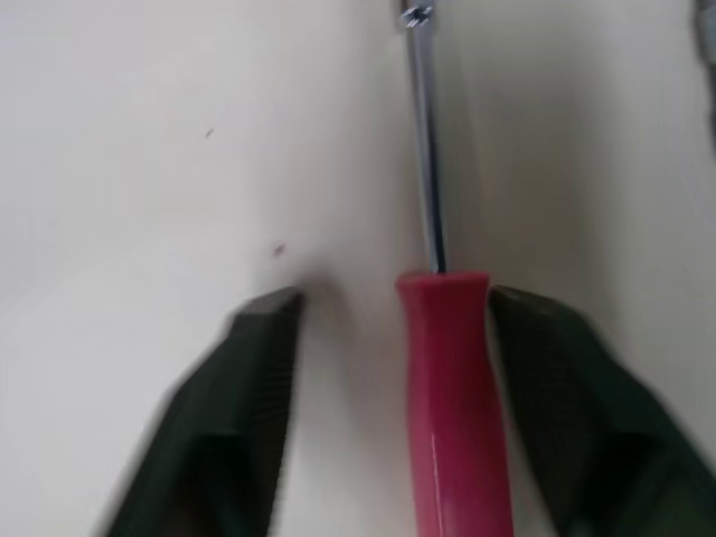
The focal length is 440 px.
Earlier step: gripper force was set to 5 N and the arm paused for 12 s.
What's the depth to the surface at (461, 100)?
Roughly 102 mm.
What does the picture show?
A tool with a red handle and a thin metal shaft lies on a whitish surface between two dark gripper fingers.
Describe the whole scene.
A red-handled tool with a slim, shiny metal shaft lies on a pale surface that has a couple of small dark marks. Two dark gripper fingers reach in from the bottom, one on each side of the handle. Part of a dark grey object shows at the top right edge.
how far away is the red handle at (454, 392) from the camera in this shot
Roughly 92 mm from the viewpoint.
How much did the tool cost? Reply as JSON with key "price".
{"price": "can't tell from the photo"}
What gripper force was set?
The gripper force was set to 5 N.
